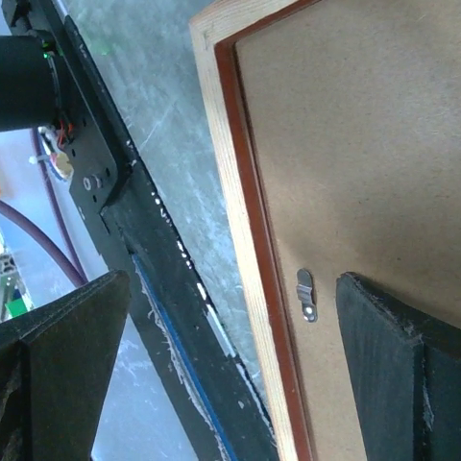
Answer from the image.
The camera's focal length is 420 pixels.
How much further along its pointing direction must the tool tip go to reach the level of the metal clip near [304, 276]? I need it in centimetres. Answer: 1.2 centimetres.
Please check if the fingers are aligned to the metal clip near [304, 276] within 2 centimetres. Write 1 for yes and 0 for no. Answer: 0
